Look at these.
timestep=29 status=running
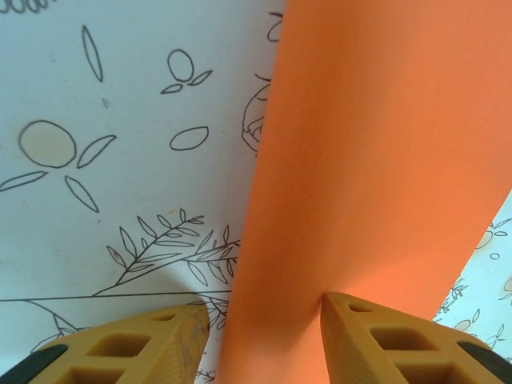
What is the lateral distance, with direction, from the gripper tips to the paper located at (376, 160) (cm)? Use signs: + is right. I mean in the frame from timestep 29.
2.8

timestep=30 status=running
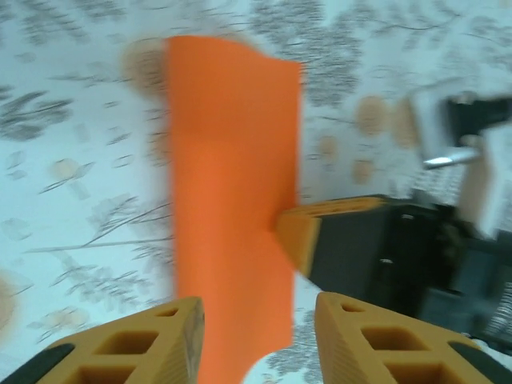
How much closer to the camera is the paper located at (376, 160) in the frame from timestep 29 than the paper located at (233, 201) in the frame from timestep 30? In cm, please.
10.8

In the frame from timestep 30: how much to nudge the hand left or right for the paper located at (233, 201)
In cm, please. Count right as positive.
-1.4

